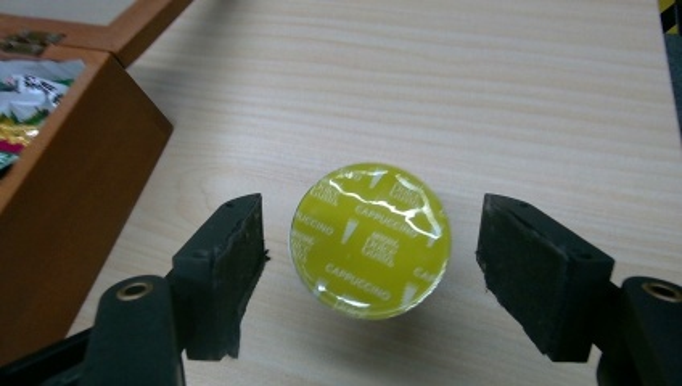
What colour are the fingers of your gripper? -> Black
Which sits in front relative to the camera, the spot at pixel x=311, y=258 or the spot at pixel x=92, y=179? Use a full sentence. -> Between the spot at pixel x=311, y=258 and the spot at pixel x=92, y=179, the lens is nearest to the spot at pixel x=311, y=258.
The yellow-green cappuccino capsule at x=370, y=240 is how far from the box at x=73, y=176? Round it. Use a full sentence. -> Between the box at x=73, y=176 and the yellow-green cappuccino capsule at x=370, y=240, the distance is 5 inches.
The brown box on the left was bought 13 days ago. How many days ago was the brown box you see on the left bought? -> The brown box was bought 13 days ago.
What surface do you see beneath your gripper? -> A pale wood-grain tabletop
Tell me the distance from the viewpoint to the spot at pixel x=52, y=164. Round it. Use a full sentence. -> The distance between the camera and the spot at pixel x=52, y=164 comes out to 5 inches.
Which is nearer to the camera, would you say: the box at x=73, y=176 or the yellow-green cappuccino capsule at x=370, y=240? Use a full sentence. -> The nearer to the camera, of the box at x=73, y=176 and the yellow-green cappuccino capsule at x=370, y=240, is the yellow-green cappuccino capsule.
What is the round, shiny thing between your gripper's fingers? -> A cappuccino capsule
